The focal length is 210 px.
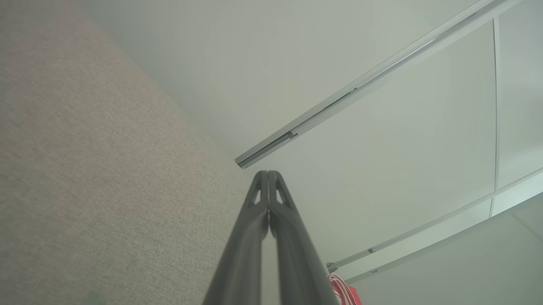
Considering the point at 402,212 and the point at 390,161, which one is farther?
the point at 402,212

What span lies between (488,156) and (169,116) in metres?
1.243

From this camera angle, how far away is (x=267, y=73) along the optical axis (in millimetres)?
659

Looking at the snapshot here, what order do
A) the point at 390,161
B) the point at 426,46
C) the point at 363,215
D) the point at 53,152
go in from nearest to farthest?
the point at 53,152, the point at 426,46, the point at 390,161, the point at 363,215

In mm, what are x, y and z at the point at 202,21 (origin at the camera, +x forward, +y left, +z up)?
(558, 192, 388)

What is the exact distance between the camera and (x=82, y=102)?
0.207m

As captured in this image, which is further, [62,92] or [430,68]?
[430,68]

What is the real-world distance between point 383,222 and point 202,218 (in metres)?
1.036

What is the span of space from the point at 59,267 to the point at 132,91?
238 millimetres

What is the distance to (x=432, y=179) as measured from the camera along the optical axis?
0.911m

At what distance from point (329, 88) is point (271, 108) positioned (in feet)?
0.662

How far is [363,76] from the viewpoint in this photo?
646 mm

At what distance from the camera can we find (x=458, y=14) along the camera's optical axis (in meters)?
0.563

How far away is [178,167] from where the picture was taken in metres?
0.283

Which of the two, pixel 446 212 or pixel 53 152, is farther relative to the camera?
pixel 446 212

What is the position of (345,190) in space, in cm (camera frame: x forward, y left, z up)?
(91.2, -32.0, -12.3)

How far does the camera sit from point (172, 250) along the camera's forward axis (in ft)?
0.689

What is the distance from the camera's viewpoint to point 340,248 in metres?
1.153

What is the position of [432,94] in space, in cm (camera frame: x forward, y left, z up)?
(69.4, -54.8, 23.5)

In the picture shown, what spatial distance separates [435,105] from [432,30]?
0.253 meters

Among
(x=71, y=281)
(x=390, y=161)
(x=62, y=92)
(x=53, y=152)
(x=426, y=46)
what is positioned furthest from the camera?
(x=390, y=161)

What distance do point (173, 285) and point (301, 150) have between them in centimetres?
65.6

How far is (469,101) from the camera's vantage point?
720 millimetres
